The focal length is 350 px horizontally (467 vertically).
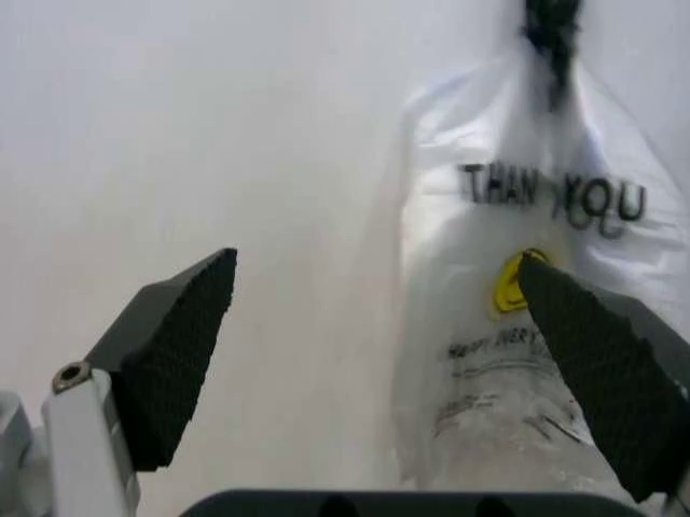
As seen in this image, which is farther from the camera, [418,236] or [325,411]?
[325,411]

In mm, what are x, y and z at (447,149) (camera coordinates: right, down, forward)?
(105, -83, 349)

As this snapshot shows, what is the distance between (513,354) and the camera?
43.6 cm

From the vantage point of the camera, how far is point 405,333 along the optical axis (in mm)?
334

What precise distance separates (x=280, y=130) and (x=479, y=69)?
0.223 metres

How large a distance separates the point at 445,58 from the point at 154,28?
30.4 centimetres

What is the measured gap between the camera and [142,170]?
37.6 cm

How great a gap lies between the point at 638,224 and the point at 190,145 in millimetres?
472

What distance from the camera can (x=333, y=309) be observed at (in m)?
0.432

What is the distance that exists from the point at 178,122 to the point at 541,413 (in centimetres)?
50.0

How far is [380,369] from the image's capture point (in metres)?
0.457

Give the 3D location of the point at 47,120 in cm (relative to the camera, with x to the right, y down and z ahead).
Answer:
(-30.3, -10.7, 35.7)

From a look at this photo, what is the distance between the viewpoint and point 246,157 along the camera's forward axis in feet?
1.260

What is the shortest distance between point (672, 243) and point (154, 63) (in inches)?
21.28

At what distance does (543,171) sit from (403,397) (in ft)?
0.840

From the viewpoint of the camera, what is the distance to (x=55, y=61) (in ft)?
1.137

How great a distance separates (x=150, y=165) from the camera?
376 millimetres

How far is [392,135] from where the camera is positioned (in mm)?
394

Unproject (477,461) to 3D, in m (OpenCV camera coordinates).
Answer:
(0.192, 0.216, 0.497)
